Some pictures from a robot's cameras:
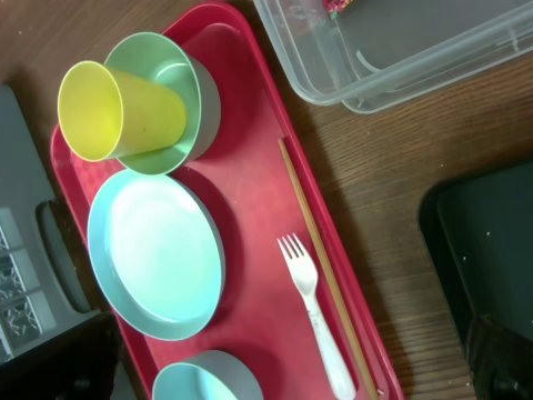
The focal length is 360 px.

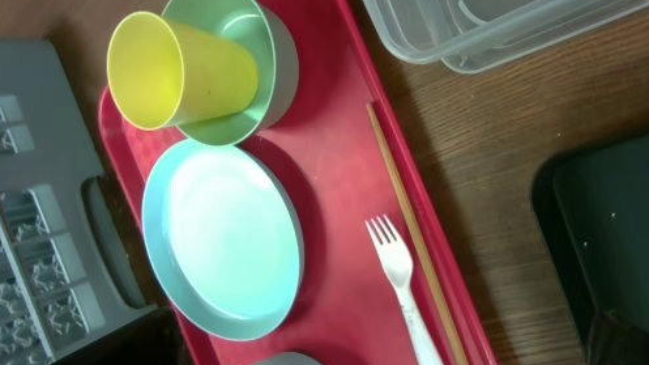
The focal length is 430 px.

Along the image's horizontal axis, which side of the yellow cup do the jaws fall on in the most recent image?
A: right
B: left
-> A
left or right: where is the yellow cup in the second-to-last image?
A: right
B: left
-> B
